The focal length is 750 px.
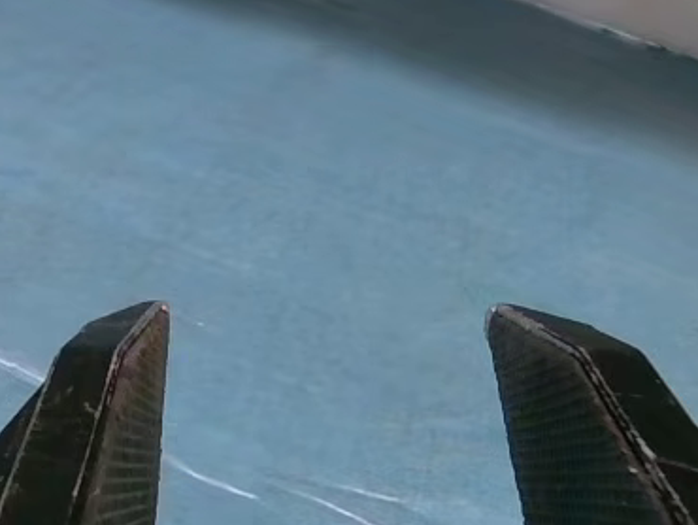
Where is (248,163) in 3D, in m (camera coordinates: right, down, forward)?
(-0.041, -0.040, 0.298)

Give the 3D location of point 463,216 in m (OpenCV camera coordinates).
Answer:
(0.045, -0.018, 0.310)

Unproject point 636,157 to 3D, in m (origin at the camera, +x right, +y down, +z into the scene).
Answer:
(0.143, -0.053, 0.398)

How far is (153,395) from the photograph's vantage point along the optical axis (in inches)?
3.49

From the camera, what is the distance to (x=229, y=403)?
0.669 ft

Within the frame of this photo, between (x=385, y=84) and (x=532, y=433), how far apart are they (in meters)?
0.313

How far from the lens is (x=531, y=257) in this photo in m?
0.300

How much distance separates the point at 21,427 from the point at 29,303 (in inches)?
6.08

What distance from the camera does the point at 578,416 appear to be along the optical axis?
0.268 ft

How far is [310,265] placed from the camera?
0.260 m

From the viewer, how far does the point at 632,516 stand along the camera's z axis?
7.1 cm

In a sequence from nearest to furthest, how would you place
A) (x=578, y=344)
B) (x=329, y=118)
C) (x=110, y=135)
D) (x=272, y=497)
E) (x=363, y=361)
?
1. (x=578, y=344)
2. (x=272, y=497)
3. (x=363, y=361)
4. (x=110, y=135)
5. (x=329, y=118)

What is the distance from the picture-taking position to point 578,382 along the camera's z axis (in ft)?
0.270

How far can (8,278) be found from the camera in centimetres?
21.4

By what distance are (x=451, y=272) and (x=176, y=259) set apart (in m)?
0.101

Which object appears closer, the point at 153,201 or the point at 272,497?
the point at 272,497

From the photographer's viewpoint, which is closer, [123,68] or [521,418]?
[521,418]

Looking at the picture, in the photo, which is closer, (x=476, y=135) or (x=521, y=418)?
(x=521, y=418)

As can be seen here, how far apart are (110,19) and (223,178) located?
0.139 meters

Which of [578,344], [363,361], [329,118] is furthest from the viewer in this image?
[329,118]

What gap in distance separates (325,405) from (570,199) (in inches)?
7.14

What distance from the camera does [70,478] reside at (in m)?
0.064

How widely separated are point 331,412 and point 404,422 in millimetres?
21
